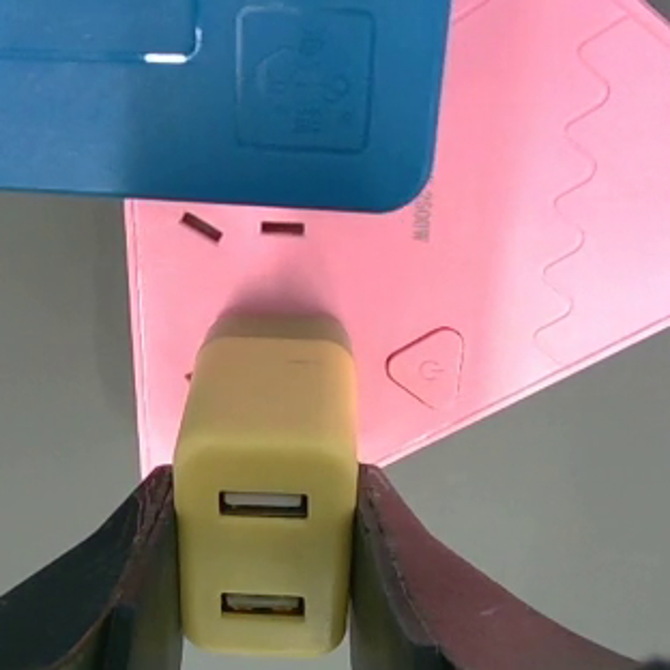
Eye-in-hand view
If the yellow plug were picked up and set down at the pink power strip, it would have traveled across the image to the right.
In image terms, the vertical direction the pink power strip must move to reach the yellow plug is down.
